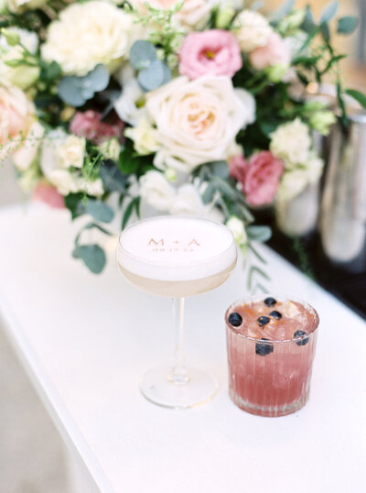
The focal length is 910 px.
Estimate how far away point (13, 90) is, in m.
0.897
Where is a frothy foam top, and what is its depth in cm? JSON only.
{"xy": [176, 248], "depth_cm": 74.2}
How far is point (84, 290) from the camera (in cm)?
98.2
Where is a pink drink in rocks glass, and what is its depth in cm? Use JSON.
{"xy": [270, 354], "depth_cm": 74.0}
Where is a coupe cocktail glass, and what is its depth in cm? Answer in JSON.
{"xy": [177, 278], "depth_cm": 71.7}
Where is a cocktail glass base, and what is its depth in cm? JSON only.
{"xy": [177, 390], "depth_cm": 80.5}
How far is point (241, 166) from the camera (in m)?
0.912
